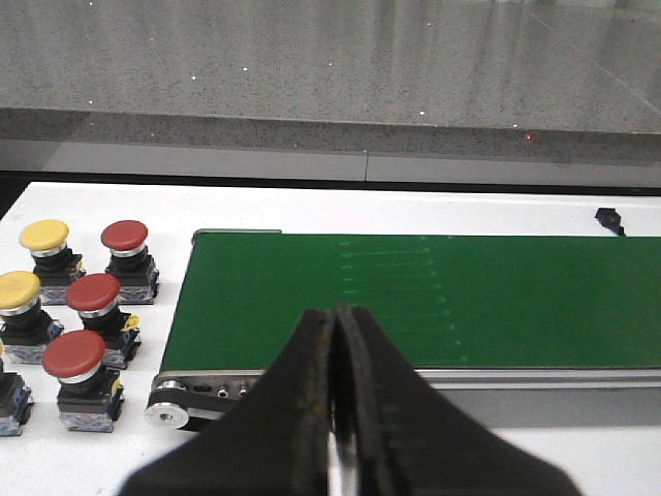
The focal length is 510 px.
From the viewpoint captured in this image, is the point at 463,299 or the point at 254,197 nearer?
the point at 463,299

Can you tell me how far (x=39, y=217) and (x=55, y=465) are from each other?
307 millimetres

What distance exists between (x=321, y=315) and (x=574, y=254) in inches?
16.14

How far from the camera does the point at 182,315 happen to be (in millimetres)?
377

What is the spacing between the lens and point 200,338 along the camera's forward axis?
36.1 centimetres

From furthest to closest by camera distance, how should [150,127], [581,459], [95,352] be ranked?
[150,127] > [581,459] > [95,352]

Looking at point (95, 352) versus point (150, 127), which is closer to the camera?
point (95, 352)

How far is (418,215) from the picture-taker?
0.613 metres

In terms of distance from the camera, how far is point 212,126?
1.934ft

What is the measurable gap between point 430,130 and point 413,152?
1.38 inches

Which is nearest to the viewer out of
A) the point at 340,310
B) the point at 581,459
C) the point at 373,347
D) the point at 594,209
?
the point at 373,347

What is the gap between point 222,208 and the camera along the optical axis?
23.69 inches

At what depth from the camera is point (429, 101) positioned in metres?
0.649

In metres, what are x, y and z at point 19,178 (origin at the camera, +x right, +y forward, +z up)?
(-0.387, 0.633, 0.058)

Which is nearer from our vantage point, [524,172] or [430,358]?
[430,358]

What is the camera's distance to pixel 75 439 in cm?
36.9

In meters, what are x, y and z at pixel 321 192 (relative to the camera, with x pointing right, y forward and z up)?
(-0.012, 0.640, 0.041)

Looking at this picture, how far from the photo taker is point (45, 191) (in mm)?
609

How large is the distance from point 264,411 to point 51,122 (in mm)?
613

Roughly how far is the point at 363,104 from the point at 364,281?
0.291 meters

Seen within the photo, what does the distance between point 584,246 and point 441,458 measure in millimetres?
462

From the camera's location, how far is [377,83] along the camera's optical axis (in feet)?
2.271

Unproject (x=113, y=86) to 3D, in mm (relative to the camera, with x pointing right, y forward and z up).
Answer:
(-269, 630, 171)
